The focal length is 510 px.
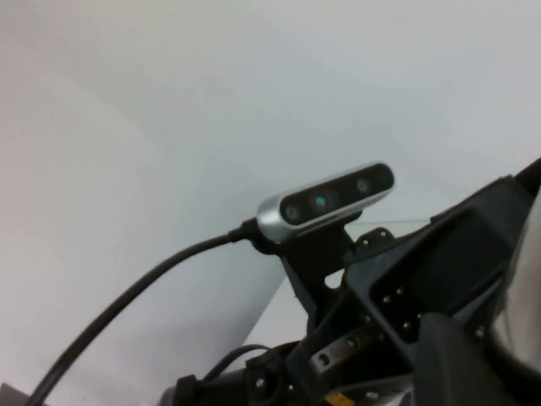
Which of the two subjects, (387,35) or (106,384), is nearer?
(387,35)

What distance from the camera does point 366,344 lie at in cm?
21.9

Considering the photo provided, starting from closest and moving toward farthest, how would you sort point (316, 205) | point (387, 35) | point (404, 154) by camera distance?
point (316, 205) < point (387, 35) < point (404, 154)

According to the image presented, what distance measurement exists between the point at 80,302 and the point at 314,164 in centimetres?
52.8

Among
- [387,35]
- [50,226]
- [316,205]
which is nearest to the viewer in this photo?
[316,205]

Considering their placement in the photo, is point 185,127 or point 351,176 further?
point 185,127

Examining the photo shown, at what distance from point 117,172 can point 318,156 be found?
0.36 m

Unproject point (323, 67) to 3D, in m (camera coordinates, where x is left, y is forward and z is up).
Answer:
(-0.084, 0.754, 0.221)

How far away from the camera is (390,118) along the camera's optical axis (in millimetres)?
763

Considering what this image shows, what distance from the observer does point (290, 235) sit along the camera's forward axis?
26.3 centimetres

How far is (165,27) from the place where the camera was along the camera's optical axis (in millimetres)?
807

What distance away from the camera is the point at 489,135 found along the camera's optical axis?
715 mm

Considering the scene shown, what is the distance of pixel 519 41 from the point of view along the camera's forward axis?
625 mm

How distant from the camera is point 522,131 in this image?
69.2 cm

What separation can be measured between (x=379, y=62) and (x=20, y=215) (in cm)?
68.0

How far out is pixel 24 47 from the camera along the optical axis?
2.777 ft

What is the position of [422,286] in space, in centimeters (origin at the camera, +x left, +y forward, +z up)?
(-6.3, 20.6, -2.8)

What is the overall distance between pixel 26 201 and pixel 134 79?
30.6cm

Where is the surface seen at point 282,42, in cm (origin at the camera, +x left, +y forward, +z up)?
(-2.5, 75.7, 25.8)

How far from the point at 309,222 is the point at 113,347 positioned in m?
0.88

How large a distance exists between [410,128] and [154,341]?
0.65m

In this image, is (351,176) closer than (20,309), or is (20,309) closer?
(351,176)

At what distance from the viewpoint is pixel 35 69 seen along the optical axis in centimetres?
85.8
